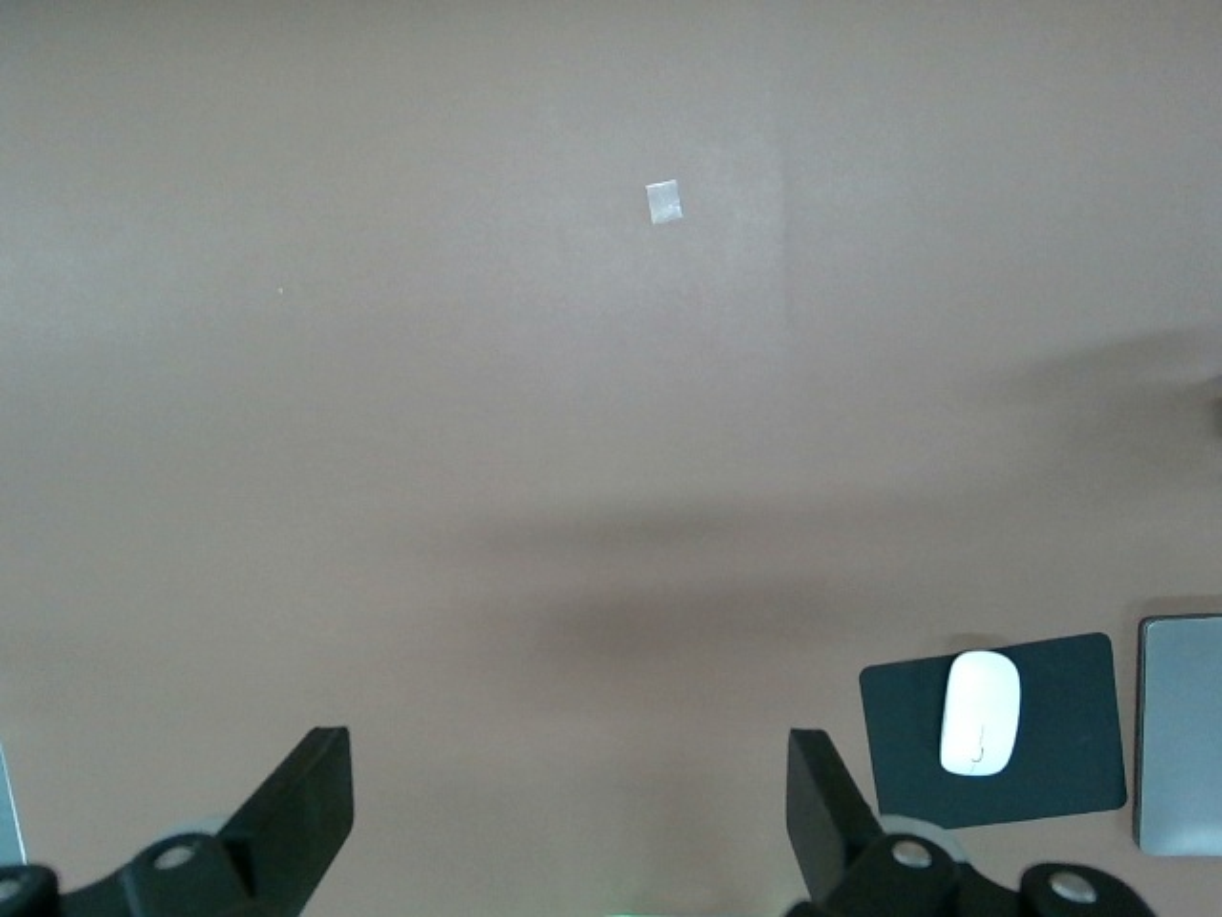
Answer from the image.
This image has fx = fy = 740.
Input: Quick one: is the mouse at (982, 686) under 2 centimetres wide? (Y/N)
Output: N
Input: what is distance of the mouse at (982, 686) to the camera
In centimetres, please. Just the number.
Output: 61.3
